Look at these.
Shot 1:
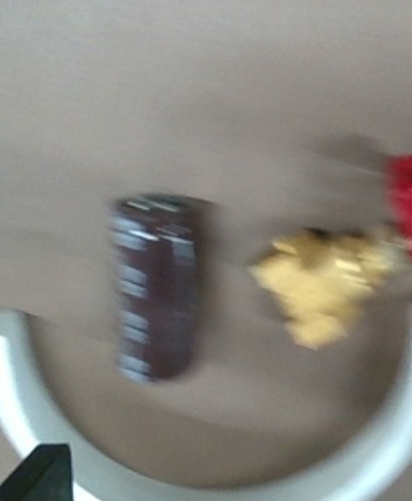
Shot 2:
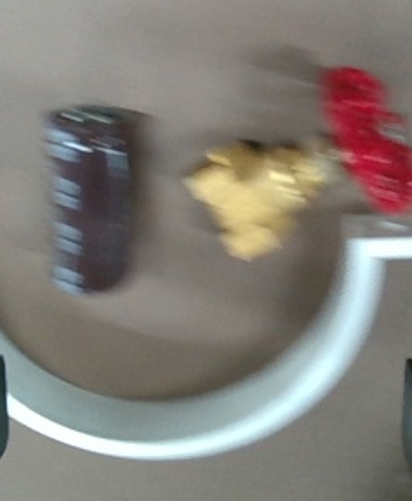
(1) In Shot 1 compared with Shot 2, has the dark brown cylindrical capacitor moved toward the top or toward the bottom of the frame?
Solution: toward the bottom
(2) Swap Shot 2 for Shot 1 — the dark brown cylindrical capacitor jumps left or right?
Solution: right
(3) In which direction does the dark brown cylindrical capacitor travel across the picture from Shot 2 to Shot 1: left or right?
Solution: right
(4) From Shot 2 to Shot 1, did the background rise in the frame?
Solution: no
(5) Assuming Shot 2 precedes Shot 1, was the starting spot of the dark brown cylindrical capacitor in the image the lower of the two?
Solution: no
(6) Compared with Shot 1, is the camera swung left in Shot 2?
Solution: no
